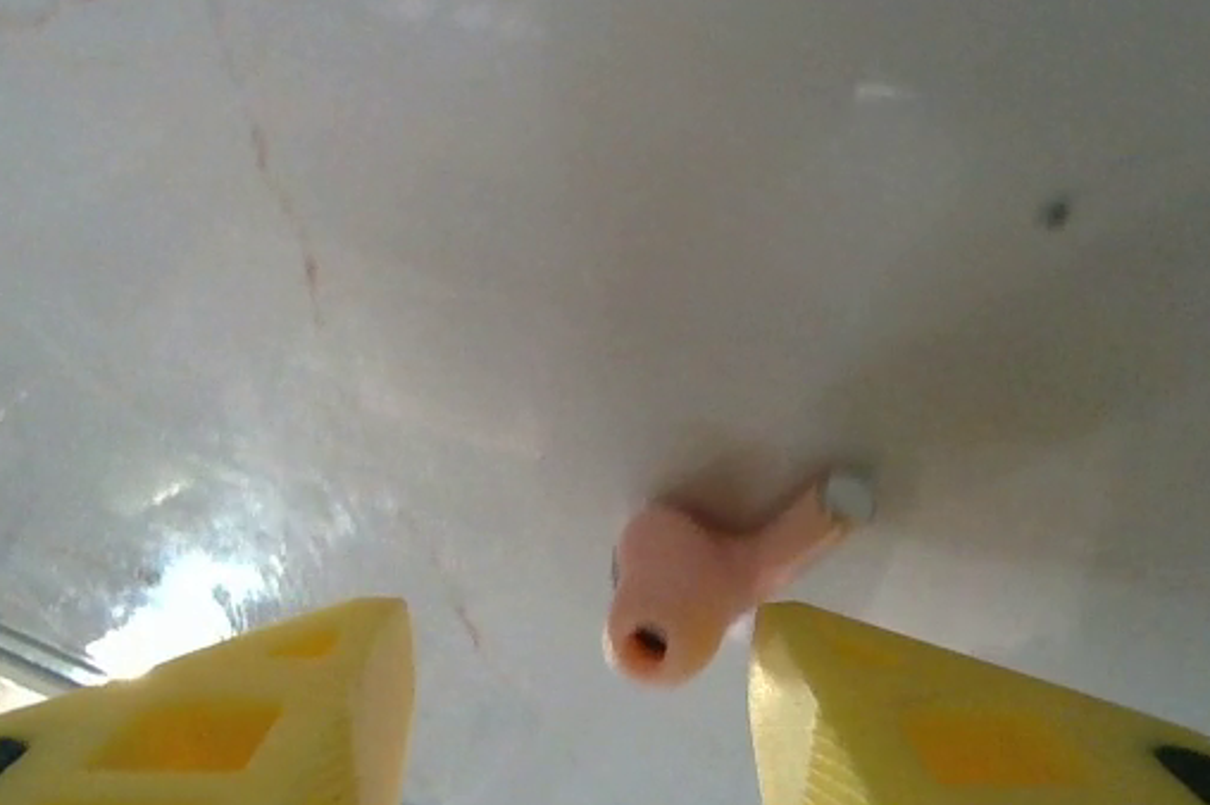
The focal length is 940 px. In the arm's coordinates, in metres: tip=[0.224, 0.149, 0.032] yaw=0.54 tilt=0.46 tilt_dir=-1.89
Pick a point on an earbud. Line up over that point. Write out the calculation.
Earbud: at (699, 575)
Spot straight below the gripper: (617, 556)
Offset right in the picture ~ 0.009 m
Offset up in the picture ~ 0.001 m
Picture right, in the arm's axes = (cos(yaw), sin(yaw)) = (cos(0.54), sin(0.54)) = (0.858, 0.514)
Picture up, in the arm's axes = (-sin(yaw), cos(yaw)) = (-0.514, 0.858)
Move = offset right * picture right + offset up * picture up = 0.009 * (0.858, 0.514) + 0.001 * (-0.514, 0.858) = (0.007, 0.005) m
Target = tip + move = (0.224, 0.149) + (0.007, 0.005) = (0.231, 0.154) m
Distance to move = sqrt(0.007**2 + 0.005**2) = 0.009 m
Already lined up (within 0.02 m)? 0.009 < 0.02, so yes
